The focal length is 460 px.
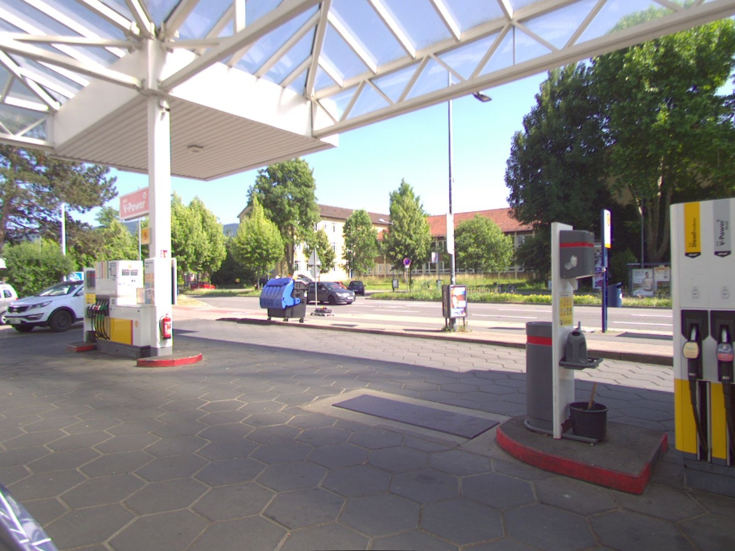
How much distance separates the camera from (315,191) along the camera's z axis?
242ft

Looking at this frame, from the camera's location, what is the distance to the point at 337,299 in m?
29.2

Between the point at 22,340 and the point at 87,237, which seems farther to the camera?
the point at 87,237

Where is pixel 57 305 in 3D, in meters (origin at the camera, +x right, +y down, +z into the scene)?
(-9.96, 0.93, 14.75)

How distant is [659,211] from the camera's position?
41693mm

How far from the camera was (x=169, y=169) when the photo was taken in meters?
8.90

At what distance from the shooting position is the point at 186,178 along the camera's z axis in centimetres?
1542

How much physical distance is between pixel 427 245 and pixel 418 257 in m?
1.93

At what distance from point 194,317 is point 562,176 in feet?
99.3

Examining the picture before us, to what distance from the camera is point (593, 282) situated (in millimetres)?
43672

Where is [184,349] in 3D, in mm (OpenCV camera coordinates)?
(-4194, 1652, 10514)

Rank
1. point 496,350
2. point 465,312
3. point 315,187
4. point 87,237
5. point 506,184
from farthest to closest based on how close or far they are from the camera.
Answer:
point 315,187 → point 506,184 → point 87,237 → point 465,312 → point 496,350

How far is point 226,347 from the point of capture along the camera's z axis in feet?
34.8

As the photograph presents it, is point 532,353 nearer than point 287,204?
Yes

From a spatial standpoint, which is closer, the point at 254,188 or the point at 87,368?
the point at 87,368

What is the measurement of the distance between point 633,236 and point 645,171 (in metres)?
8.05

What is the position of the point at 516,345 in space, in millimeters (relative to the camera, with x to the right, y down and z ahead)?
(3142, 1454, 9688)

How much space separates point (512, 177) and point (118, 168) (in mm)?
34026

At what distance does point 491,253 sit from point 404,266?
22130 mm

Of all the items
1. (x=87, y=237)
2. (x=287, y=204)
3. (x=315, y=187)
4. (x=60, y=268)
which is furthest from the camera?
(x=315, y=187)

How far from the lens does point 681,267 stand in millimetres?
3128

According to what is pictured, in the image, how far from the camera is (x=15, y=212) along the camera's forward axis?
30.3 meters

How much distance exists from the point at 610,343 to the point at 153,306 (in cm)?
999
